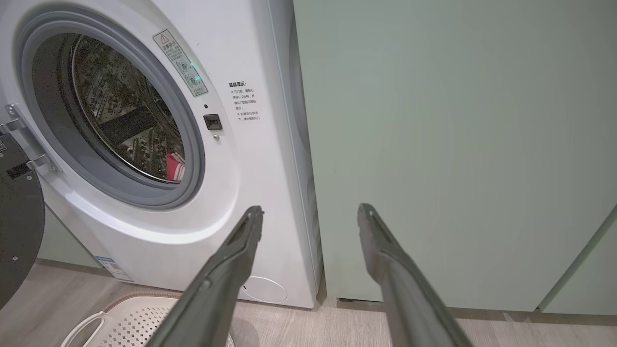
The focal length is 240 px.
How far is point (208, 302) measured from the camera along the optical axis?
61 millimetres

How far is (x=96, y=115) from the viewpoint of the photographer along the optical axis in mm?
552

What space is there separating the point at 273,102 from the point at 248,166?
0.106m

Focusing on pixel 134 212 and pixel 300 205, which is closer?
pixel 300 205

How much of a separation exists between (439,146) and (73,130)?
25.60 inches

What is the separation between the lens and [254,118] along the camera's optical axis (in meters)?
0.300

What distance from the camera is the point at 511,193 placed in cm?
30.7

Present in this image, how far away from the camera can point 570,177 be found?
28.1 centimetres

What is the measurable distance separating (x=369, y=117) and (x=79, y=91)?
22.02 inches

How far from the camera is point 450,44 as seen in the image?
225 mm

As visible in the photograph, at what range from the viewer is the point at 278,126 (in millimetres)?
306

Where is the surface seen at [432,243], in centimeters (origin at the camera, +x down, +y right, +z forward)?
(11.2, 20.5, 38.0)

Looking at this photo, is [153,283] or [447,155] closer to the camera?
[447,155]

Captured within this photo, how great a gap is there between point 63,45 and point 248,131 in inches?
13.82

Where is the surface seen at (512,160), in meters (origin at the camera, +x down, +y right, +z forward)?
(-0.018, 0.253, 0.282)

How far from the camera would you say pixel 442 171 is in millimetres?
305

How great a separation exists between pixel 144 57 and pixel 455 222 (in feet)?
1.606

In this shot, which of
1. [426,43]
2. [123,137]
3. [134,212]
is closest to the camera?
[426,43]

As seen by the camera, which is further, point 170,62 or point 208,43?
point 170,62

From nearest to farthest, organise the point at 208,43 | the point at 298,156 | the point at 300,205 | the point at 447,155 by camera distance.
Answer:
the point at 208,43 < the point at 447,155 < the point at 298,156 < the point at 300,205

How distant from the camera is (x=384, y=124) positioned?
0.926 feet

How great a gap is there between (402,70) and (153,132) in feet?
2.333

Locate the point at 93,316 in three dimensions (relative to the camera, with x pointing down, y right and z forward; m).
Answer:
(0.287, -0.430, 0.457)
